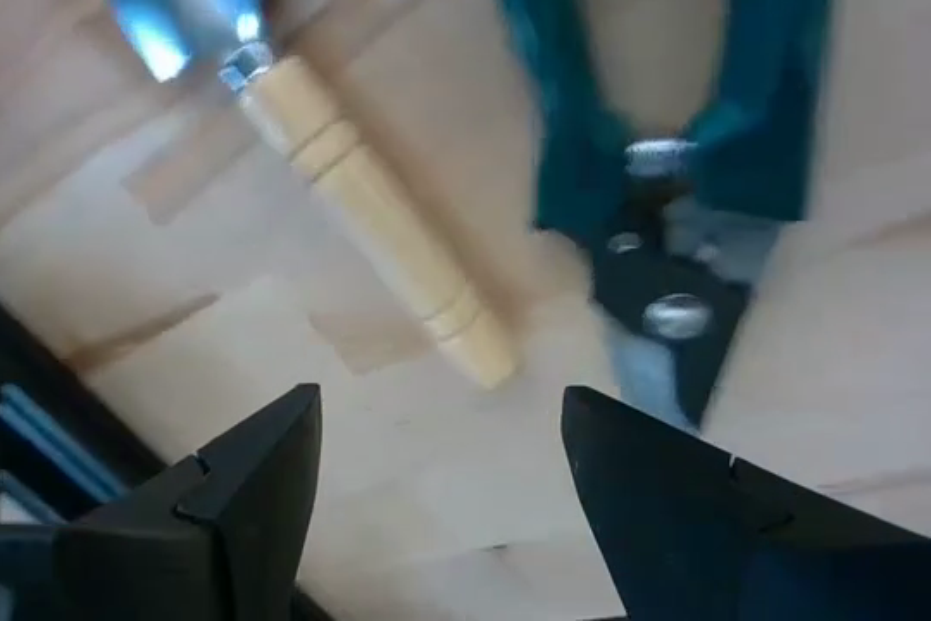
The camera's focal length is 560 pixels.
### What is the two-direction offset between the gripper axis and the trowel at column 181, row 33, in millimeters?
left: 57 mm, up: 73 mm

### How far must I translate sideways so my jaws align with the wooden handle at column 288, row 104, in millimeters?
left: 33 mm

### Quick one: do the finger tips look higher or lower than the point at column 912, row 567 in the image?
higher

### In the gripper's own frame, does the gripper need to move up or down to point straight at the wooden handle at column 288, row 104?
up

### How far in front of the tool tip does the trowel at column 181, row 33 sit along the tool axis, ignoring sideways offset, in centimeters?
4.6 cm

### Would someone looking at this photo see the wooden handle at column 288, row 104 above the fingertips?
yes

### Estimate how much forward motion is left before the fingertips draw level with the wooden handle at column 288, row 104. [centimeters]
4.1 cm

